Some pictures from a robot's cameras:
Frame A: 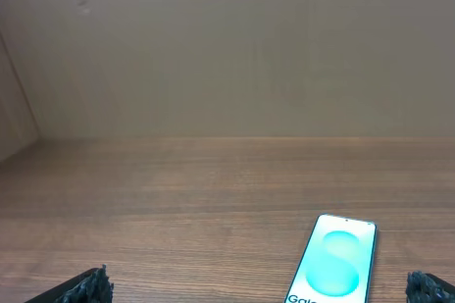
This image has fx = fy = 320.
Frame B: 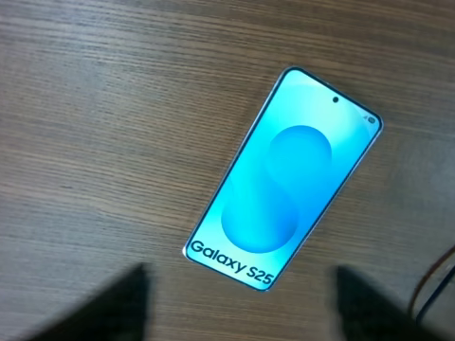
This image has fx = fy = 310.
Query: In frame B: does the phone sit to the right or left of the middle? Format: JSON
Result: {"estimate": "right"}
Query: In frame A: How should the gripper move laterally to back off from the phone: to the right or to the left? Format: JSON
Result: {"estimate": "left"}
